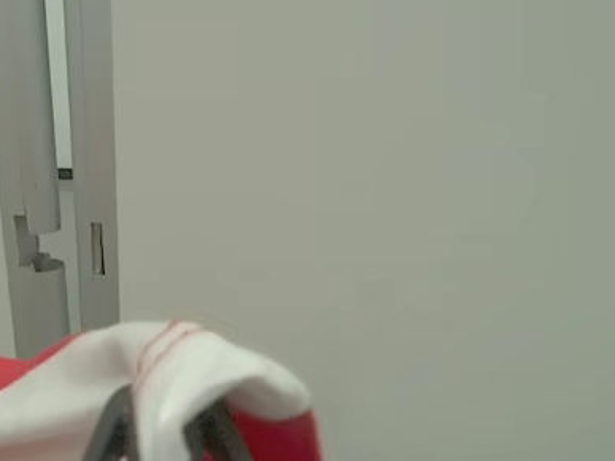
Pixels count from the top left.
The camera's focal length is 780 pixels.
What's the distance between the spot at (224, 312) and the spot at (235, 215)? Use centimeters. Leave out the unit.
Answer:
6.2
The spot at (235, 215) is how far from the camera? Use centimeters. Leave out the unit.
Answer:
47.4
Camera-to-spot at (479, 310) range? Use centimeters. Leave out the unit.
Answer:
47.4
